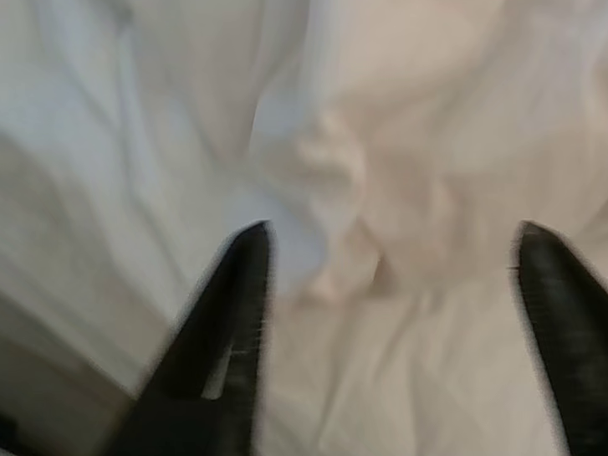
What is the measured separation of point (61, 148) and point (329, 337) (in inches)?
6.61

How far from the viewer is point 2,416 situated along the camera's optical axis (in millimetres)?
694

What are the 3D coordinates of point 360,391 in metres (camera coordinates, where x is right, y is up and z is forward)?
(0.033, -0.096, 0.311)

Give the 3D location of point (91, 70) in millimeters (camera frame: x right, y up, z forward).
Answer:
(-84, 63, 230)

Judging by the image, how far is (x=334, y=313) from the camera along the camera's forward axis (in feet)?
1.028

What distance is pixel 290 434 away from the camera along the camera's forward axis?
31.3 cm

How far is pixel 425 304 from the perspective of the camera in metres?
0.327

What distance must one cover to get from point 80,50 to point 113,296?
139mm

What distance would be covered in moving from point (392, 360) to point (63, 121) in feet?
0.690

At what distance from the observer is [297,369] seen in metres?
0.309

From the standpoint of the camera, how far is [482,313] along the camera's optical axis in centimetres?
33.5

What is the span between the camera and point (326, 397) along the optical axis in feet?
1.014

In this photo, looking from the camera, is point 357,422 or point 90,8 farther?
point 357,422

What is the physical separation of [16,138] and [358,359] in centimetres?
20.2

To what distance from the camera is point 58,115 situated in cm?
23.1

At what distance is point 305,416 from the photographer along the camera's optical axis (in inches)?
12.18

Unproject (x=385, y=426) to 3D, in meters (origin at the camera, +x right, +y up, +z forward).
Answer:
(0.048, -0.117, 0.311)

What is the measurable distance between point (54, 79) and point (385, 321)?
0.207 m

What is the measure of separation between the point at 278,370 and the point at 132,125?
0.156 m

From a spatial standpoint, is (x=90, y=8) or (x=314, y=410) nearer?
(x=90, y=8)
